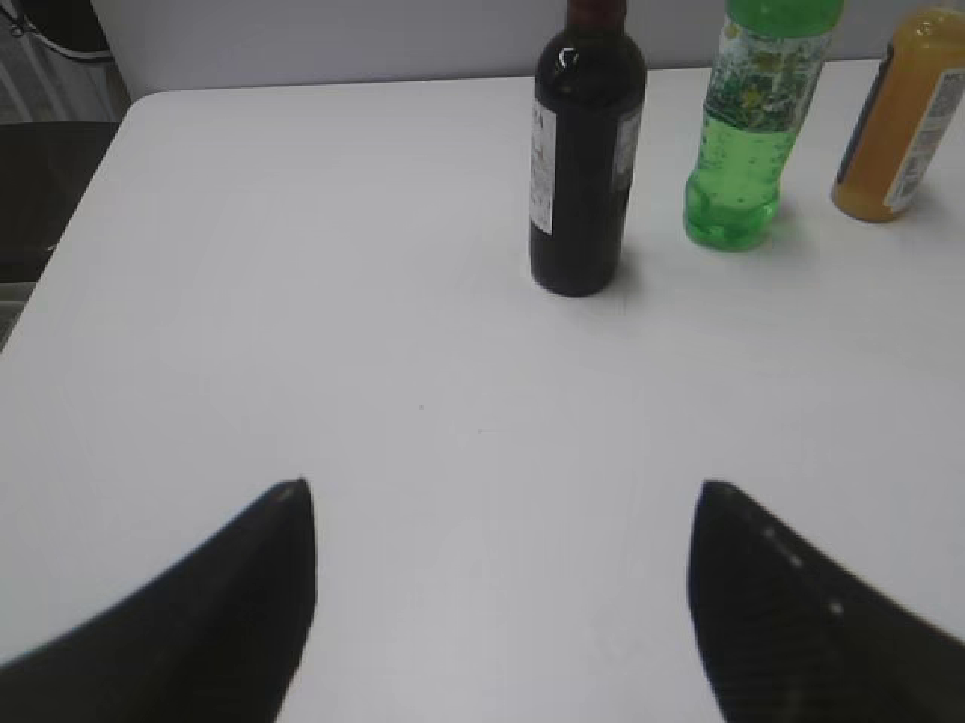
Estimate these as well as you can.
Operator: What distance lies between the soda bottle and the tips of the gripper, in cm? Tell me briefly.
Robot: It measures 38.6 cm.
